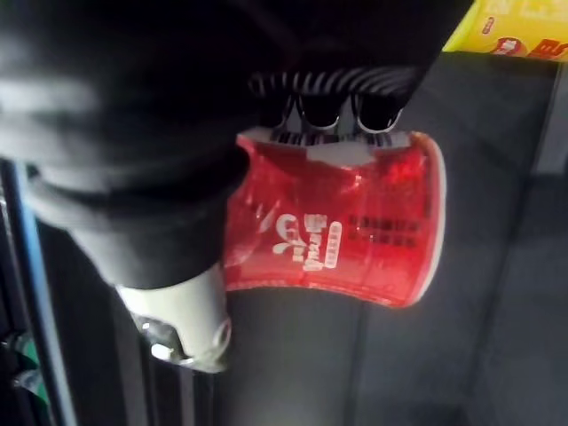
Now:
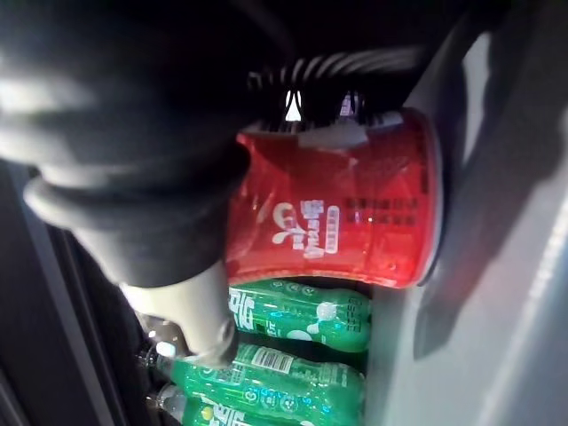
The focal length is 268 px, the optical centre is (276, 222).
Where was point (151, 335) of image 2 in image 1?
on the gripper
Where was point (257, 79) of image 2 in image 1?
on the gripper
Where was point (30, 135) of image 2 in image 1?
on the gripper
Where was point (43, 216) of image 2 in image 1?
on the gripper
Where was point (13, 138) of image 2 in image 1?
on the gripper
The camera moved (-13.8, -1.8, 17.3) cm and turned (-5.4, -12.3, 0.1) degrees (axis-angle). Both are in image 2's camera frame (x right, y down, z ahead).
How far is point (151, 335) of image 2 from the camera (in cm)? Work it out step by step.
In image 1: it moves with the camera, so can't triangulate
Depth by eye ≈ 7.6 cm
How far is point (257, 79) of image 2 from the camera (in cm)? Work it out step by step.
In image 1: it moves with the camera, so can't triangulate
Depth by eye ≈ 7.5 cm
